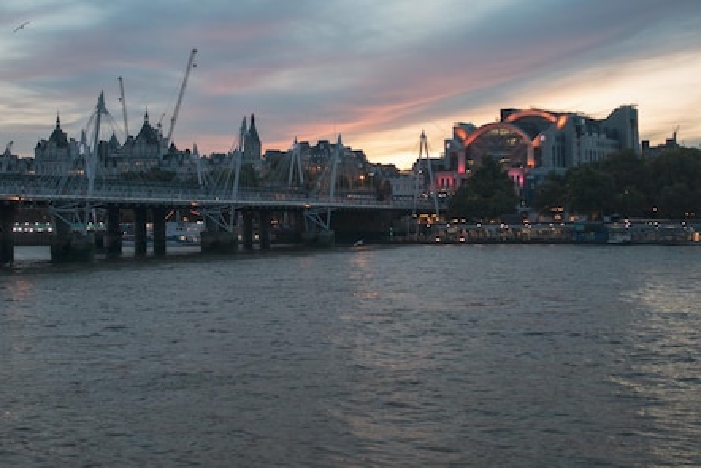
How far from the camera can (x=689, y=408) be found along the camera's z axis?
22112mm

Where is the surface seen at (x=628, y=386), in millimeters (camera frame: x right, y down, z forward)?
(7207, 3940, 24725)

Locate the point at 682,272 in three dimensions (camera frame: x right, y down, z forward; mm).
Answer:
(25099, 2850, 71946)

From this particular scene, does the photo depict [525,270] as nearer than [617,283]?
No

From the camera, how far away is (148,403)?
2230 centimetres

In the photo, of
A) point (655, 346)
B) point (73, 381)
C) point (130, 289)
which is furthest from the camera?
point (130, 289)

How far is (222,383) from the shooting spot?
81.8 feet

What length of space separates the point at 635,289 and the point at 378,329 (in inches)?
951

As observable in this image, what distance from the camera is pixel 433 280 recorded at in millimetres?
64986

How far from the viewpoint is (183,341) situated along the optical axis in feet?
109

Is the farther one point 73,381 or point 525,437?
point 73,381

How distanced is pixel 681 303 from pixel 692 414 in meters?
27.3

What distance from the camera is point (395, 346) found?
32.0 metres

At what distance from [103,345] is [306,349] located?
7.25 meters

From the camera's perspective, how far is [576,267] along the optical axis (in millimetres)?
78959

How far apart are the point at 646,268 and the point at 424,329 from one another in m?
43.9

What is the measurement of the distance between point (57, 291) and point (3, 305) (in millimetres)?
9443

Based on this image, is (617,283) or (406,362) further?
(617,283)

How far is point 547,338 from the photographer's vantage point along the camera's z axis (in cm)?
3388

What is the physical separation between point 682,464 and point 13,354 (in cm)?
2126

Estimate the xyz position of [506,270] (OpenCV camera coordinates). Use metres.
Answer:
(12.52, 2.91, 75.71)

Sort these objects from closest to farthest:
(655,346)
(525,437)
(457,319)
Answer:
(525,437) < (655,346) < (457,319)

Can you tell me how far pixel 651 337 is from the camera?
34512 mm
